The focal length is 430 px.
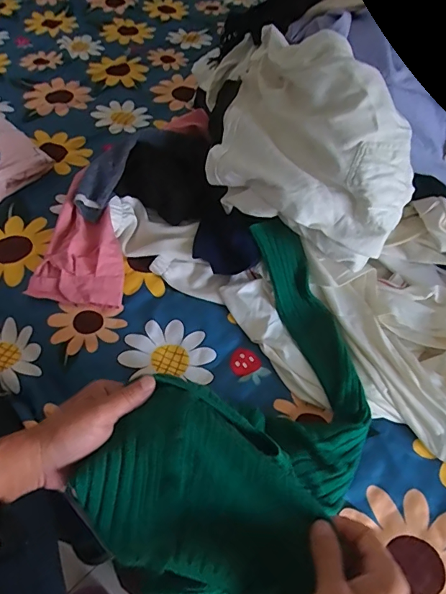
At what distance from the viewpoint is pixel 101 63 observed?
1.125 m

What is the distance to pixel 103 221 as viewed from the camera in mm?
694

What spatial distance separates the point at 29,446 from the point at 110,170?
471mm

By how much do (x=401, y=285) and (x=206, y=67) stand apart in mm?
580

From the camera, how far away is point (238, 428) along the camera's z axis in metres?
0.423

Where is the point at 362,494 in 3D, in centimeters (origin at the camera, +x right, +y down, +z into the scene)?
(16.9, 24.0, 52.6)

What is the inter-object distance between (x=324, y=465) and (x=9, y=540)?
14.31 inches

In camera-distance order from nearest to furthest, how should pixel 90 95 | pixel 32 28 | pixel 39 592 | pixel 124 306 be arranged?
1. pixel 39 592
2. pixel 124 306
3. pixel 90 95
4. pixel 32 28

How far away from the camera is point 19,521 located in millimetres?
497

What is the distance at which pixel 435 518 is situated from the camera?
51.2 cm

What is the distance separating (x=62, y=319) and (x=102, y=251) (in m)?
0.119

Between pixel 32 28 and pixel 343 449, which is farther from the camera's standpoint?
pixel 32 28

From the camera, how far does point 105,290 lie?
2.162 ft

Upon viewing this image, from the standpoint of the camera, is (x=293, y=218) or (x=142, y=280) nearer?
(x=293, y=218)

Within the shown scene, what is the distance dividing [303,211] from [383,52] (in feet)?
0.901

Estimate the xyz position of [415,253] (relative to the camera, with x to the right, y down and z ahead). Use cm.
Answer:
(29.8, -6.7, 67.1)

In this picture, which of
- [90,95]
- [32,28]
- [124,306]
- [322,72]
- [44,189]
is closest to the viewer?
[322,72]

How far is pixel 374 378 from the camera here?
0.590 metres

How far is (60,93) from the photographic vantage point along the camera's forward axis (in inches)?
40.02

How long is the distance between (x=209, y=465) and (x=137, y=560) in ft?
0.399

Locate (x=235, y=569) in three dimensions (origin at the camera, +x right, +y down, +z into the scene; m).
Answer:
(0.012, 0.260, 0.413)

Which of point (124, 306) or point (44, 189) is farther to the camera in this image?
point (44, 189)

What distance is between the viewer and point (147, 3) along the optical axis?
1.369 m
